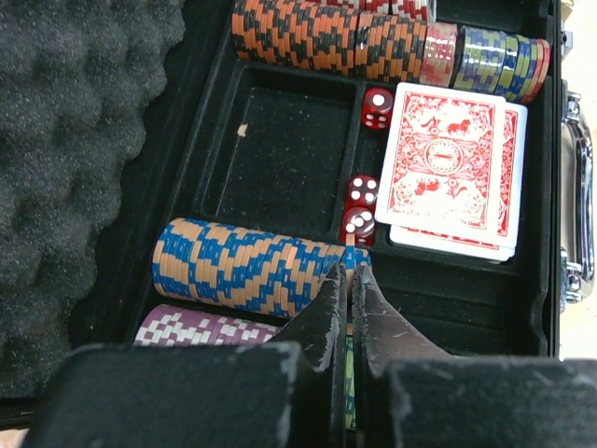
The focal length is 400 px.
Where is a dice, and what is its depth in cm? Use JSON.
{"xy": [379, 100], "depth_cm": 23.4}
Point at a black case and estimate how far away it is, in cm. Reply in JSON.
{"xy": [480, 305], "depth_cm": 21.9}
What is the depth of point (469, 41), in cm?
22.4
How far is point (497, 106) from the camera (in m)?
0.231
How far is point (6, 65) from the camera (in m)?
0.141
